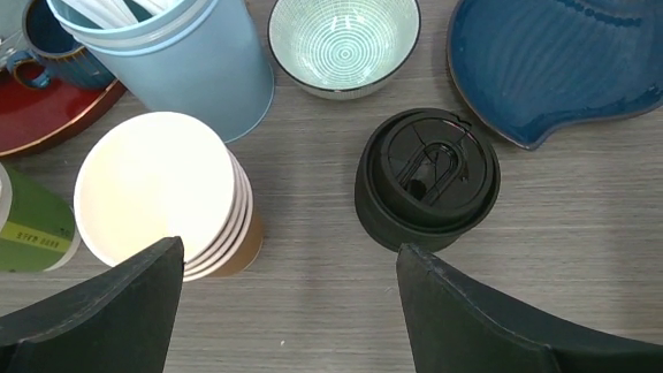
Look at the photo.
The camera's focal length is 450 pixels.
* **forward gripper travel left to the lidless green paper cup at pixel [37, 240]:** 4 inches
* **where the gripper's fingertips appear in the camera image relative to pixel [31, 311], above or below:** above
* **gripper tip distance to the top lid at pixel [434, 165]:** 7 inches
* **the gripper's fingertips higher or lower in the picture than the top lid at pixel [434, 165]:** lower
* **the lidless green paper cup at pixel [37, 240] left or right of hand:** left
